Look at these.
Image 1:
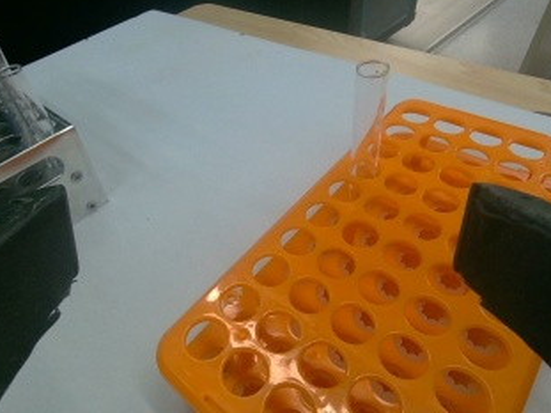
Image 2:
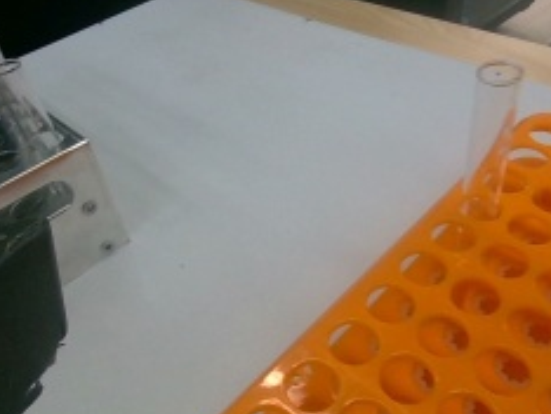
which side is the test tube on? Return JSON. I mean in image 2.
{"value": "right"}

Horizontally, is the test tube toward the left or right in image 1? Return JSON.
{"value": "right"}

